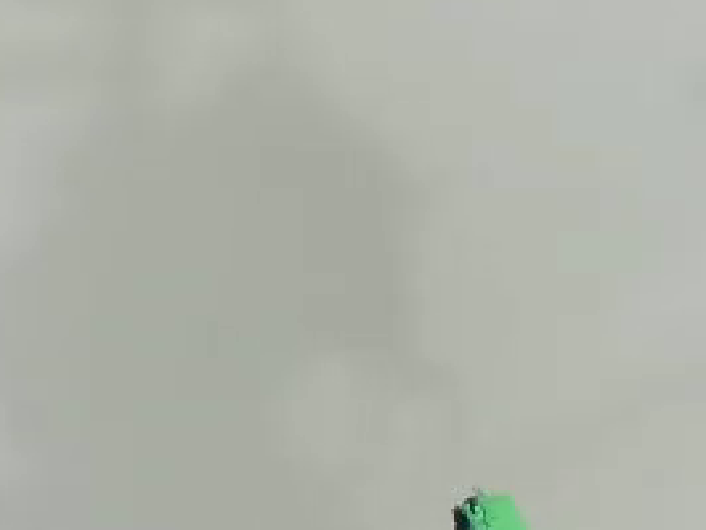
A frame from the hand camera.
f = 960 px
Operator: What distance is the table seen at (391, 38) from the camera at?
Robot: It's 28.4 centimeters away.
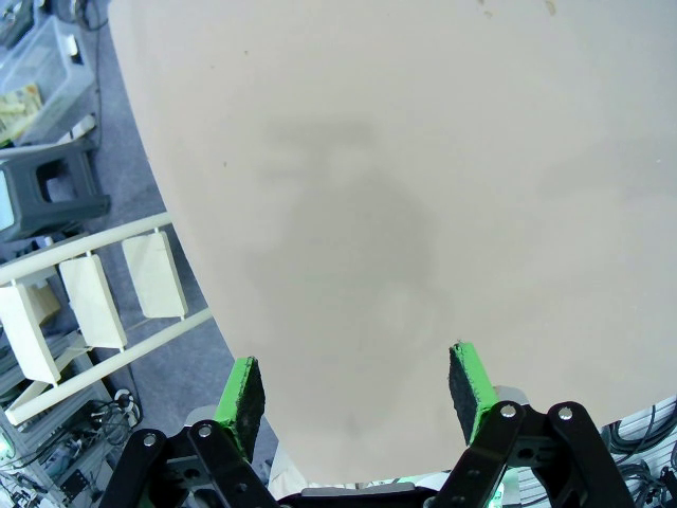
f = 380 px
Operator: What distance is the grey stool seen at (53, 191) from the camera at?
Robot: It's 137.5 centimeters away.
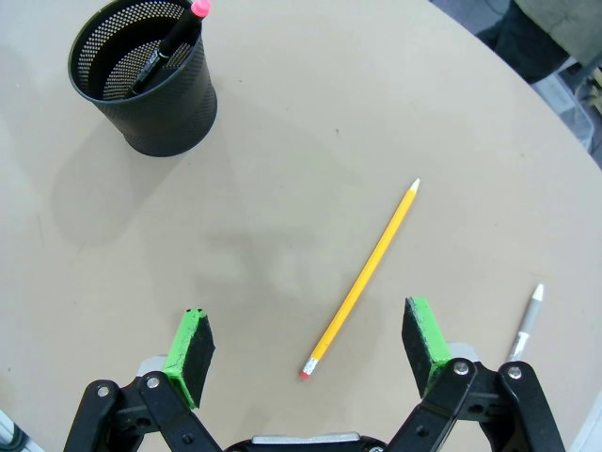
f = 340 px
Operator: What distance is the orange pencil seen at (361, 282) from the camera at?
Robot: It's 24.9 centimeters away.
